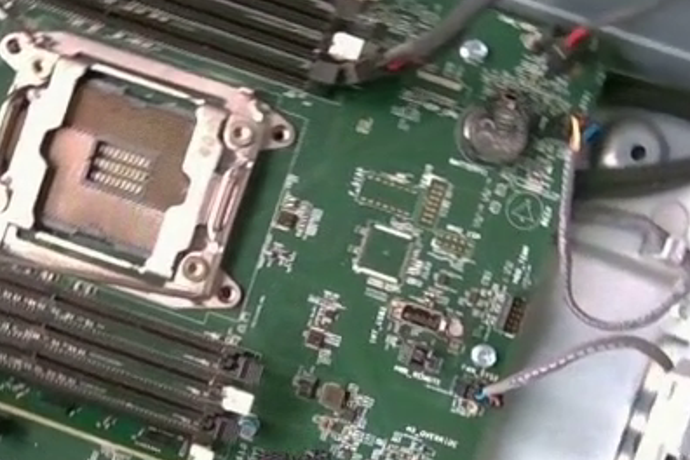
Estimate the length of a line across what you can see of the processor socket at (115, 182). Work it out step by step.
Physical size ≈ 7.6 cm
Edge pixels: (85, 279), (155, 61)
Size in the image = sqrt((155 - 85)^2 + (279 - 61)^2) = 229 px
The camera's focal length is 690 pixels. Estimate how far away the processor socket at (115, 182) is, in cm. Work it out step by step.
Depth = focal length * physical size / size in the image = 690 * 7.6 / 229 = 22.9 cm
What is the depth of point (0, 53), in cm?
23.0
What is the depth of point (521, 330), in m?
0.23
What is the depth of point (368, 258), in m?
0.23
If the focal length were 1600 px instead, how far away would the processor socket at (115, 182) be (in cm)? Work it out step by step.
Depth = focal length * physical size / size in the image = 1600 * 7.6 / 229 = 53.1 cm
